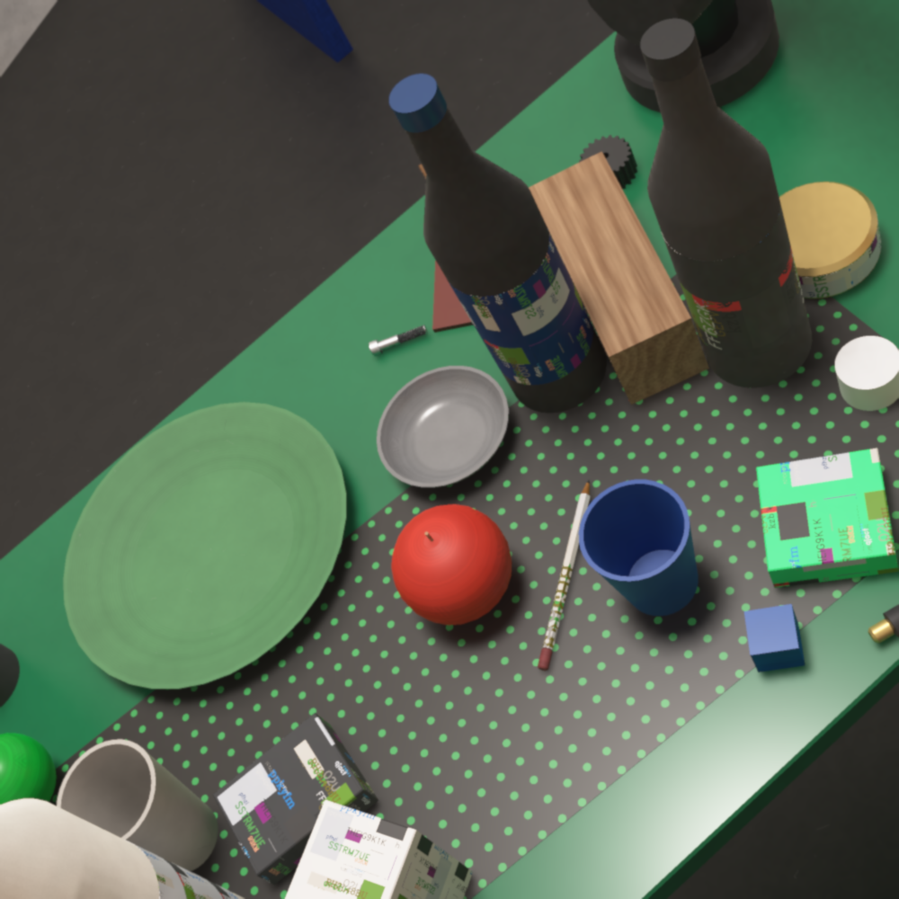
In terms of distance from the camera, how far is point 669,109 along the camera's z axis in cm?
77.5

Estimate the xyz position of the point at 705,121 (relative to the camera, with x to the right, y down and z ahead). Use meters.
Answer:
(0.146, -0.188, 0.782)

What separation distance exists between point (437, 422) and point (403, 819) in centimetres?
30.5

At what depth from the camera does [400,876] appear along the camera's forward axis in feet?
2.553

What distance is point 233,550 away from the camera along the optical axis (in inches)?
41.57

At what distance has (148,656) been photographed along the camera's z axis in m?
1.022

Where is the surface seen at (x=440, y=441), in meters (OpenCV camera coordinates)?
(-0.007, -0.006, 1.038)

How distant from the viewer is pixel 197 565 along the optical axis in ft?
3.482

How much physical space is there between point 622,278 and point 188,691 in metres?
0.439

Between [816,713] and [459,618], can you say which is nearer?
[816,713]

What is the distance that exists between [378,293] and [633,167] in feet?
0.764

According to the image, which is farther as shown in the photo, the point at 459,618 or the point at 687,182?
the point at 459,618

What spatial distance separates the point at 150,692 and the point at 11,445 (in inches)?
63.48

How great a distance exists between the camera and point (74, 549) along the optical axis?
1.091 m

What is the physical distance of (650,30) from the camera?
2.475 ft

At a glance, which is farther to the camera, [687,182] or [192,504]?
[192,504]

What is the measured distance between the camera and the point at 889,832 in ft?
5.398
